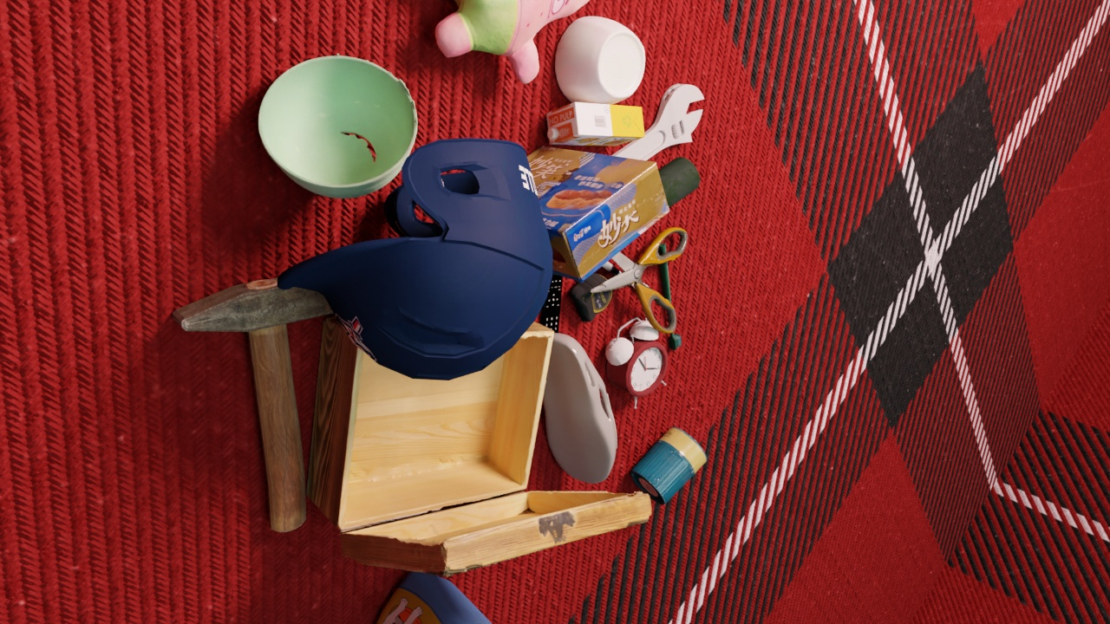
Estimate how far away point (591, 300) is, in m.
1.12
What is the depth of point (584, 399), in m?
1.11
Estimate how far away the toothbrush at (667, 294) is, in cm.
126.1
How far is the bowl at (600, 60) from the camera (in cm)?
101.5
